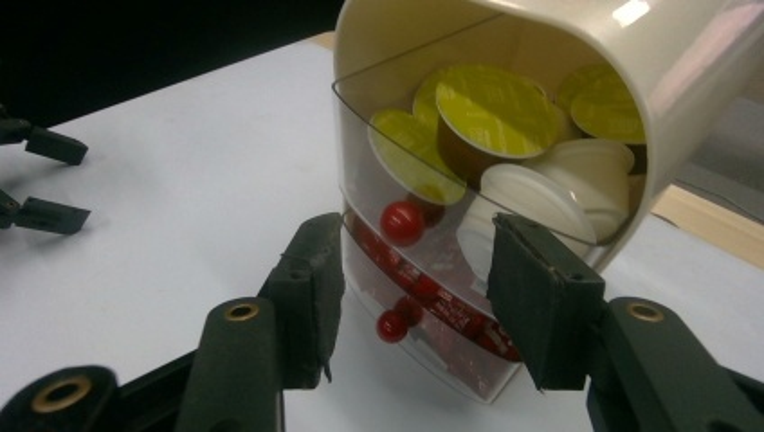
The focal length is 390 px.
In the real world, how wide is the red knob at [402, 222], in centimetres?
1.7 cm
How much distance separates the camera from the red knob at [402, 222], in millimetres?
145 mm
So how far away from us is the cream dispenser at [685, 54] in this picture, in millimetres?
105 mm
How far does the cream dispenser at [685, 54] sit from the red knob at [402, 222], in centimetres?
9.6 cm
